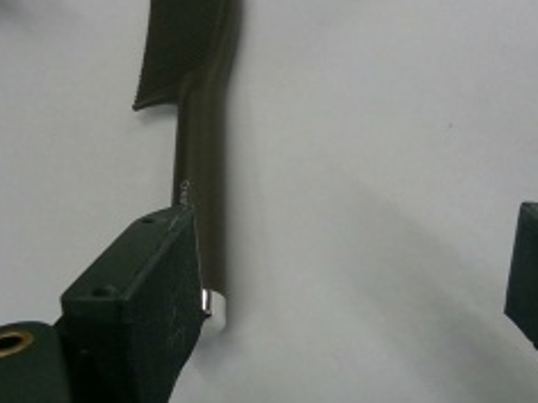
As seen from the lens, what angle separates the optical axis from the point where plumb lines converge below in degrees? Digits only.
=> 39
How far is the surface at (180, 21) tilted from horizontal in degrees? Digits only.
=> 8
